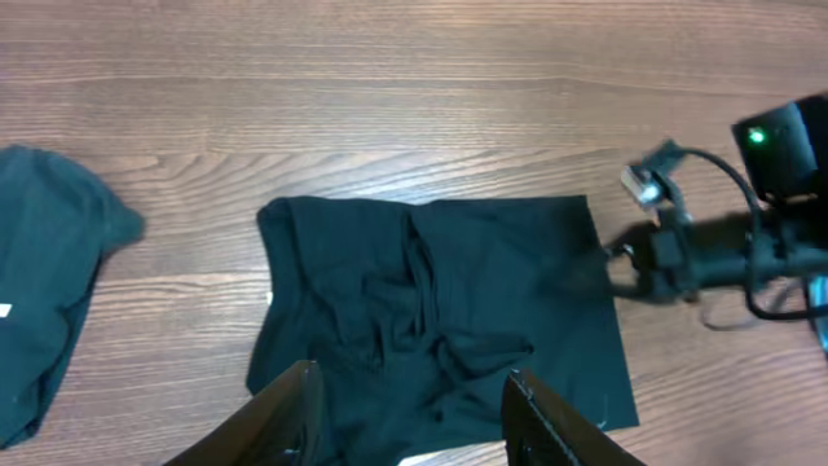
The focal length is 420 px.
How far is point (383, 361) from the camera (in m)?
0.417
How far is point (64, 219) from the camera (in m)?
0.357
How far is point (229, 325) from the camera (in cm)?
40.1
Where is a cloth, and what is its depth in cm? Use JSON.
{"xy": [441, 293], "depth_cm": 45.0}
